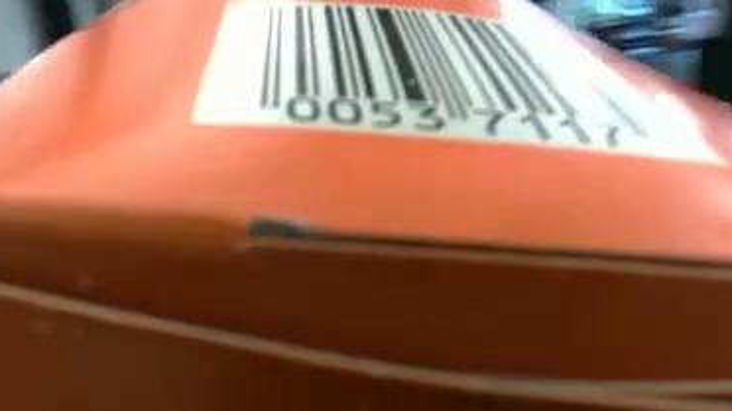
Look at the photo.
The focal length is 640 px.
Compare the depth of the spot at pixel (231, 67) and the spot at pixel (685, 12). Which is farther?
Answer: the spot at pixel (685, 12)
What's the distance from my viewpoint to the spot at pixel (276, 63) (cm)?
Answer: approx. 6.4 cm
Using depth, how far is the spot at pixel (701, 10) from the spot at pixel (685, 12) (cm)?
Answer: approx. 8.8 cm
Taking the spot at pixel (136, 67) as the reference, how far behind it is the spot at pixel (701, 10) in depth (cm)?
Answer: approx. 448.9 cm
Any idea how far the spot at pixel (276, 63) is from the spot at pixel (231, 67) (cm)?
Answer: approx. 0.5 cm
